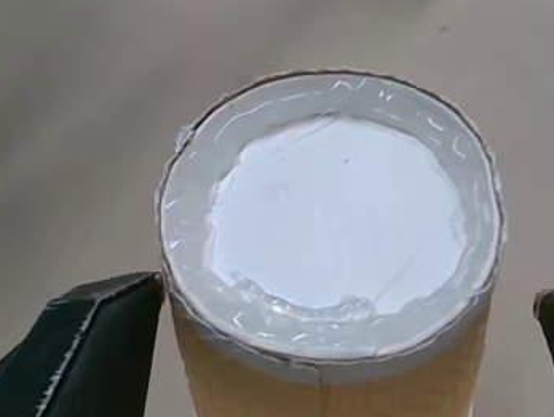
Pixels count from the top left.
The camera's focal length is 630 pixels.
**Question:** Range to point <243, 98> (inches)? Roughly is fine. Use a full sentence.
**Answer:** The distance between the lens and point <243, 98> is 4 in.

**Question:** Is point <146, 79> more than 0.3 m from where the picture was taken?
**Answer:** No

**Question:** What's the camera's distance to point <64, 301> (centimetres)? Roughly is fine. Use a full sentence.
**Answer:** Along the camera's viewing axis, point <64, 301> is 8 cm out.

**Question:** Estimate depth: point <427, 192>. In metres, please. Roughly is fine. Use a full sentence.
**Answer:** Relative to the camera, point <427, 192> sits at a depth of 0.10 m.

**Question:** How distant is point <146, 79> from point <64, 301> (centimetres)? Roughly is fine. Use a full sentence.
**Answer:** A string stretched from point <64, 301> to point <146, 79> would measure 16 cm.

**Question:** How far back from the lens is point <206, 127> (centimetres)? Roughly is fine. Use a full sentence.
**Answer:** Point <206, 127> sits 10 cm from the camera.

